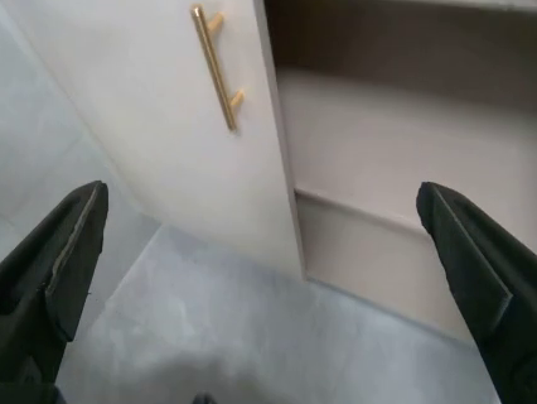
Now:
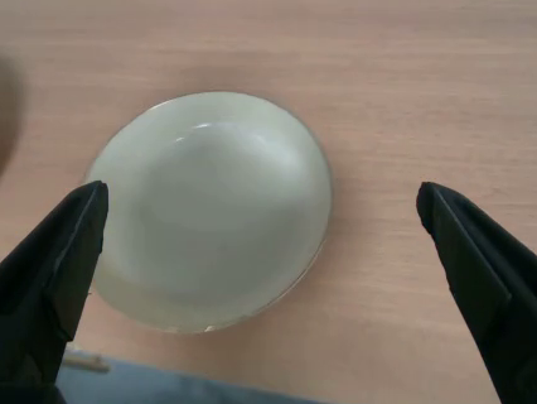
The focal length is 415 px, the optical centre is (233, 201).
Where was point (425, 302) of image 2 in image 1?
out of view
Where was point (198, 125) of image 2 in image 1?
out of view
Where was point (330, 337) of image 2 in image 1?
out of view
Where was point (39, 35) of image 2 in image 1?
out of view
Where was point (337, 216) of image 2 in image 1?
out of view
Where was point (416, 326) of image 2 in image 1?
out of view
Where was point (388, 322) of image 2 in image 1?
out of view
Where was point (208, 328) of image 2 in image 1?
out of view
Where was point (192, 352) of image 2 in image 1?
out of view
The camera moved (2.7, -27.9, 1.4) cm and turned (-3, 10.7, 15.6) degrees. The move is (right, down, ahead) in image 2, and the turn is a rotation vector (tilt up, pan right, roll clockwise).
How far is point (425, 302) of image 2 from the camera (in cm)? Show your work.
Match in image 1: out of view, so can't triangulate
Depth ≈ 21.8 cm
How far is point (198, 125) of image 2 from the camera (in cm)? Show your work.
Match in image 1: out of view, so can't triangulate
Depth ≈ 29.3 cm
